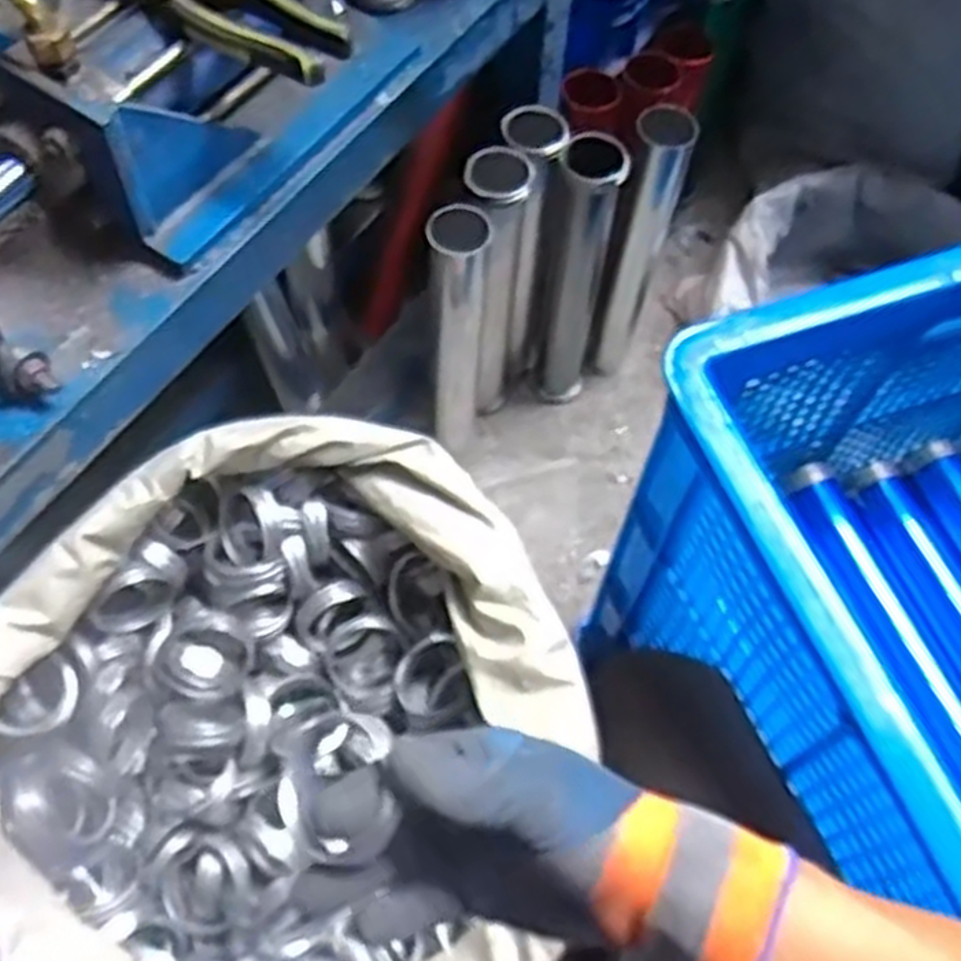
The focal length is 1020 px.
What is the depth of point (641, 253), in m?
0.988
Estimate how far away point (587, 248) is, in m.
0.984
